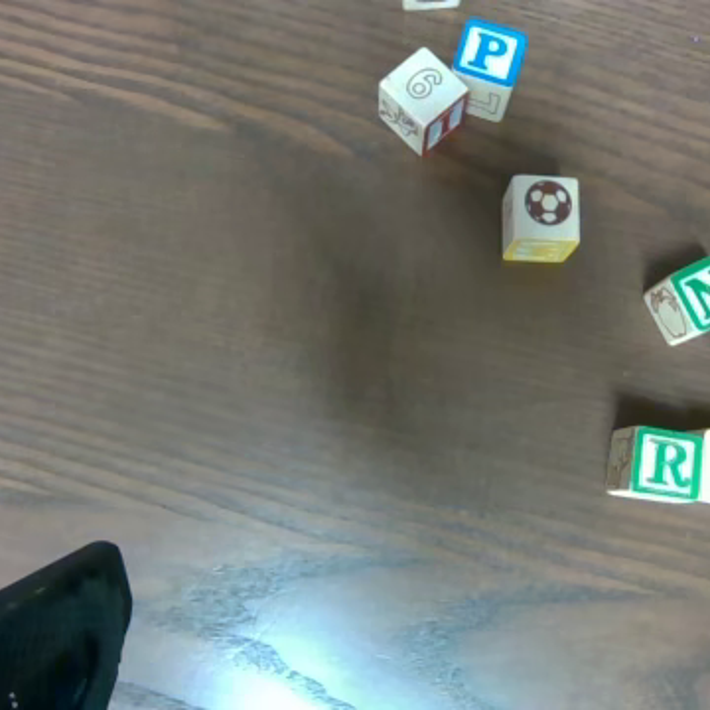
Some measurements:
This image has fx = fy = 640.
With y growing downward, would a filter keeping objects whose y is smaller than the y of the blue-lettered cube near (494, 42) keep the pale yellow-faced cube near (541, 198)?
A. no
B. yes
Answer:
A
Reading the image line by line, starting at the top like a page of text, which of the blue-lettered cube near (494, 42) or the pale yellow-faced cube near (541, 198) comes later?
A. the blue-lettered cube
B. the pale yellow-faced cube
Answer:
B
